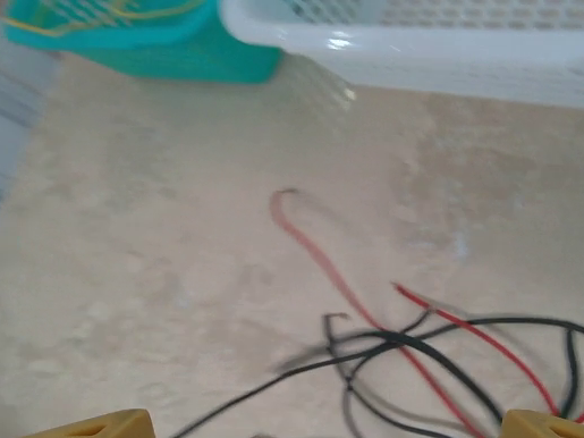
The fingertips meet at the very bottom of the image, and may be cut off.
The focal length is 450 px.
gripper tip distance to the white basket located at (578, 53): 167mm
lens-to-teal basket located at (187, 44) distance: 289mm
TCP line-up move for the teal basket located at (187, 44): Left by 92mm, then up by 73mm
